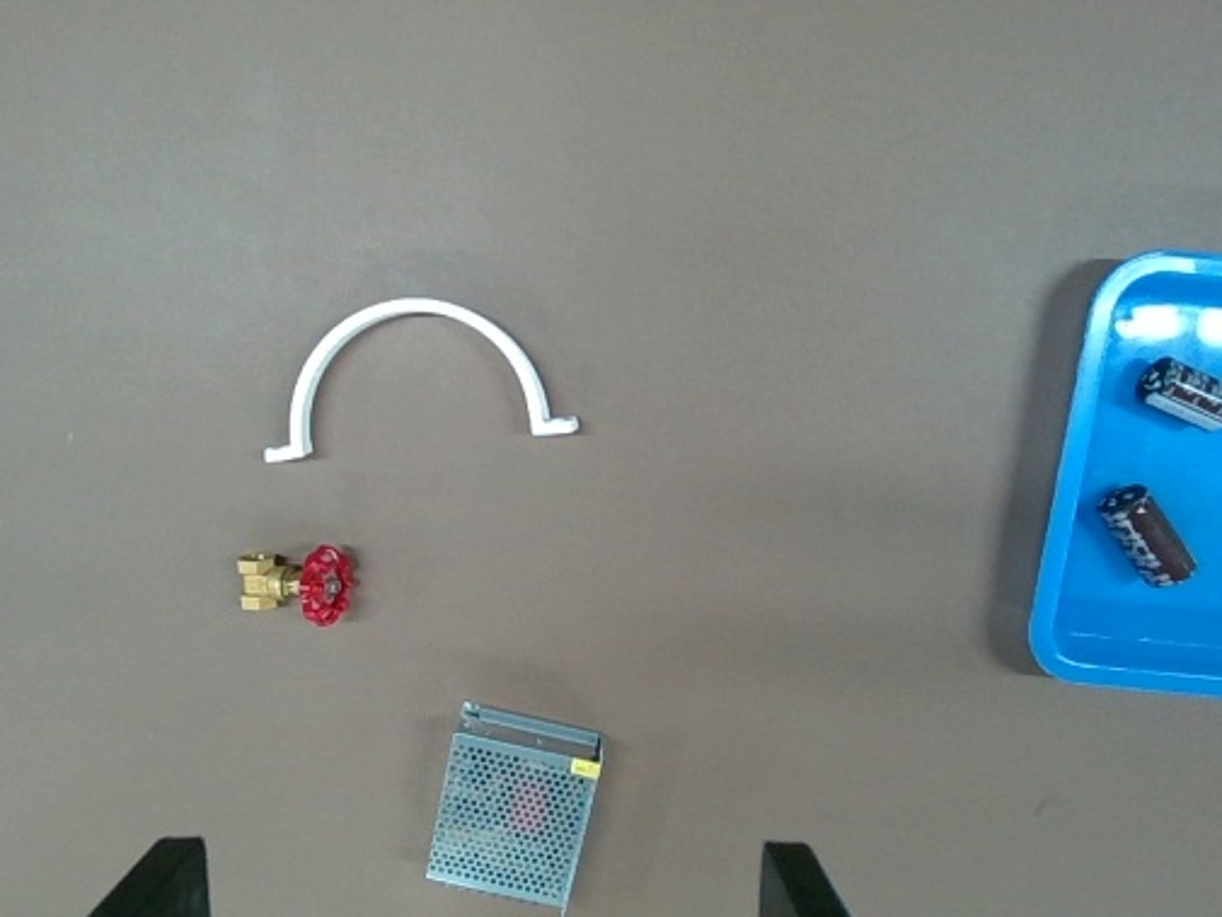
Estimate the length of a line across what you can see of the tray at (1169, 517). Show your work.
Physical size ≈ 26.8 cm
Edge pixels: (1169, 252), (1169, 690)
Size in the image = 690 - 252 = 438 px
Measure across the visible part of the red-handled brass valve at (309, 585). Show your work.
Physical size ≈ 7.3 cm
Edge pixels: (243, 585), (354, 585)
Size in the image = 354 - 243 = 111 px
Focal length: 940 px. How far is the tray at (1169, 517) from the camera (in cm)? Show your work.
Depth = focal length · physical size / size in the image = 940 · 26.8 / 438 = 57.5 cm
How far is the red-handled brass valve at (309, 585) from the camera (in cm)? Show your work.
Depth = focal length · physical size / size in the image = 940 · 7.3 / 111 = 61.8 cm
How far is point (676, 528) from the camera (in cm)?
61.5
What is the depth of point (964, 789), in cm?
63.9
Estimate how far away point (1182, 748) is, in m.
0.624
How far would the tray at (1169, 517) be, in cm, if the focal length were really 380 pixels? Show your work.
Depth = focal length · physical size / size in the image = 380 · 26.8 / 438 = 23.3 cm
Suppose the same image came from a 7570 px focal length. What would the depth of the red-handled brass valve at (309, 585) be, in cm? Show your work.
Depth = focal length · physical size / size in the image = 7570 · 7.3 / 111 = 497.8 cm
